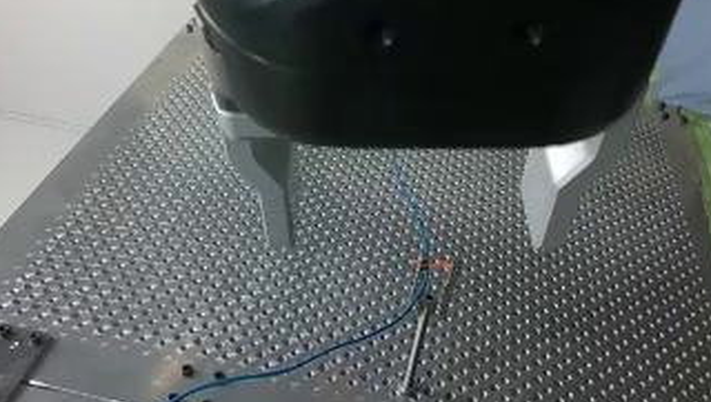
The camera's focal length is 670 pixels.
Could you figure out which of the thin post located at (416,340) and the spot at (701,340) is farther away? spot at (701,340)
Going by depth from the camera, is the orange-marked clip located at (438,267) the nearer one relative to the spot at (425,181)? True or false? True
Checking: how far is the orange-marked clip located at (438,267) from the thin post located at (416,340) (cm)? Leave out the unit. 15.2
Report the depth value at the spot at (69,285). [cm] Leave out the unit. 67.3
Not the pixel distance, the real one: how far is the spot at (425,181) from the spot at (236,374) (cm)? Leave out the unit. 36.6
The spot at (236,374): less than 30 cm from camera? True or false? False
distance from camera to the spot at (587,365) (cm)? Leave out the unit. 66.0
